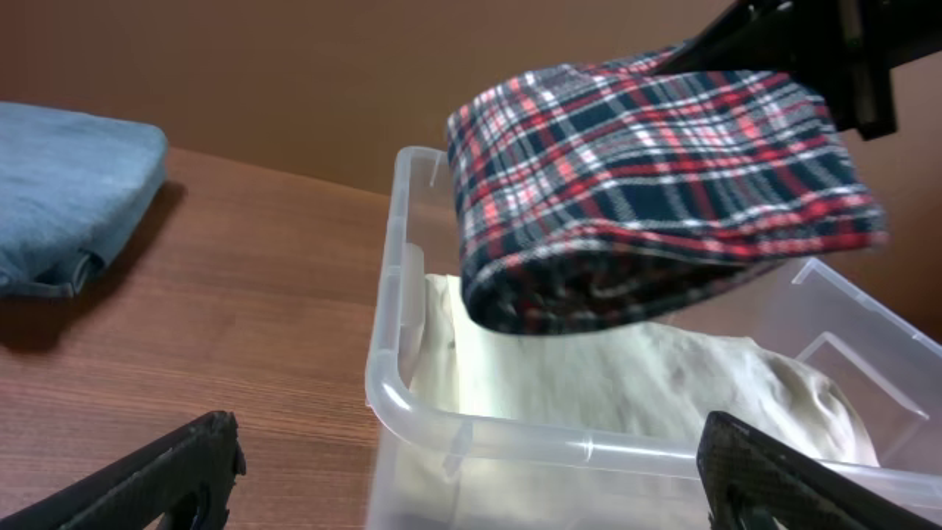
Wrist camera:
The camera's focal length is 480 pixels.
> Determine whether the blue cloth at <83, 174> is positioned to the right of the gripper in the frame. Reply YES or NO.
NO.
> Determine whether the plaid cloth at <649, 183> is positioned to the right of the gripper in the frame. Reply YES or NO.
YES.
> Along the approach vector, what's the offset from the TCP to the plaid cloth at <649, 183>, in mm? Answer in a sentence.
To be level with the plaid cloth at <649, 183>, the gripper must still advance 115mm.
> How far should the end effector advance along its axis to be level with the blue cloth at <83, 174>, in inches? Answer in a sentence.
The gripper's remaining advance to be level with the blue cloth at <83, 174> is 11.4in.
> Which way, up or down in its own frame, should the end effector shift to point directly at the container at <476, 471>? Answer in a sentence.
In the end effector's frame, pointing straight at the container at <476, 471> requires the gripper to move down.
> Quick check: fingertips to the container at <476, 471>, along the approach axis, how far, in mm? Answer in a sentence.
The approach depth from the fingertips to the container at <476, 471> is about 56mm.
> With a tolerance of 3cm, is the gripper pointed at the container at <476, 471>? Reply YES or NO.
NO.
